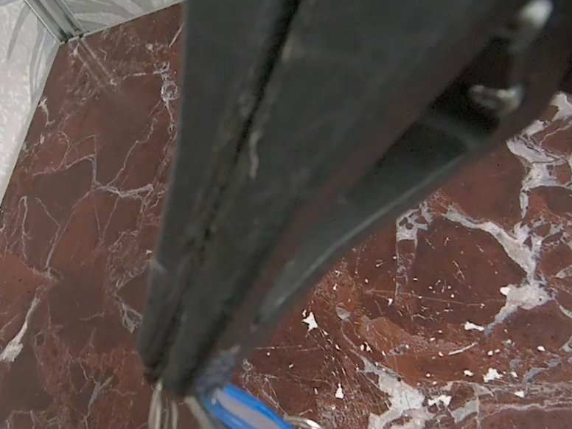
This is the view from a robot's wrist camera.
<question>Give me the depth of the surface at [497, 295]. Use inches.</question>
<answer>13.9</answer>
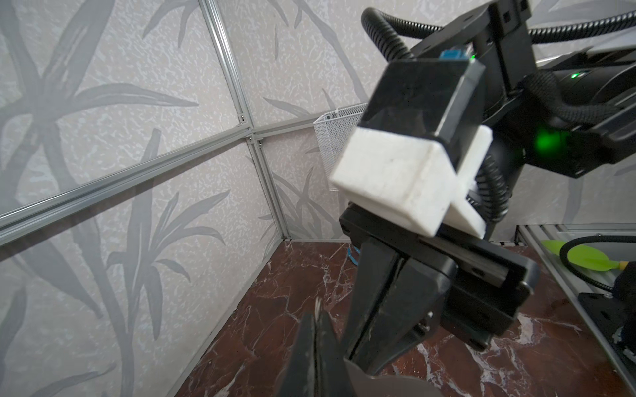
<question>Give me the depth of the surface at [560, 136]. Use inches.</question>
<answer>5.5</answer>
